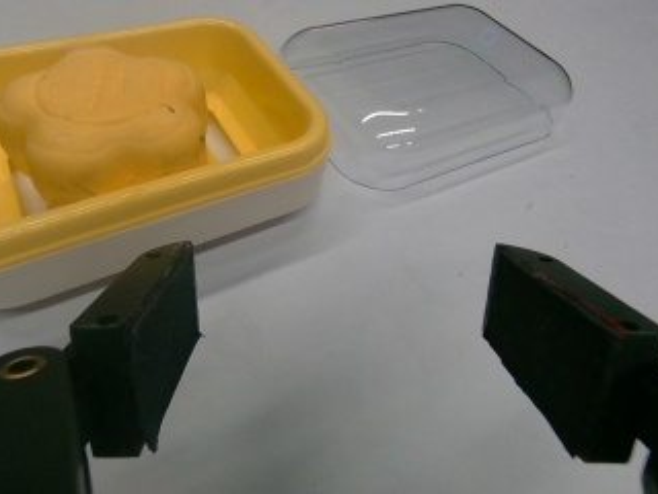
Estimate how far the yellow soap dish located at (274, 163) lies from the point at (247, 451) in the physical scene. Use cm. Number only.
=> 8.4
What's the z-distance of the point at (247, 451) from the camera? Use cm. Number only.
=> 11.9
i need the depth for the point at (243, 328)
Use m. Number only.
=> 0.141
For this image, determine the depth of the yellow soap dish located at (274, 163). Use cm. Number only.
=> 13.9
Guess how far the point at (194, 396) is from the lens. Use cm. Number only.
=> 12.6
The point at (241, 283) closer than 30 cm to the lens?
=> yes
